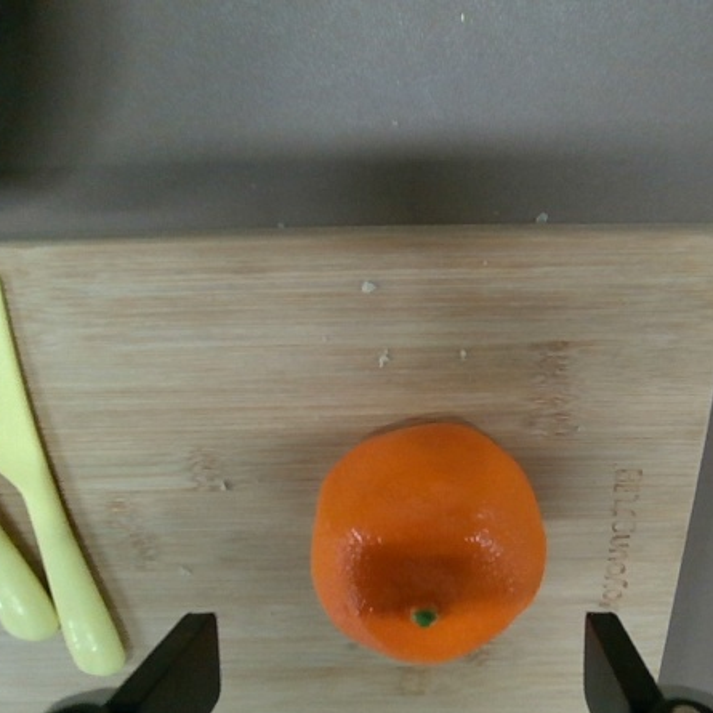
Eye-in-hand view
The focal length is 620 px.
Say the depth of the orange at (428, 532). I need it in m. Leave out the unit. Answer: 0.170
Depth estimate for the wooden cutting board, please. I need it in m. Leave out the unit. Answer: 0.206
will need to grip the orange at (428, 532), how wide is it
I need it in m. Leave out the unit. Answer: 0.070
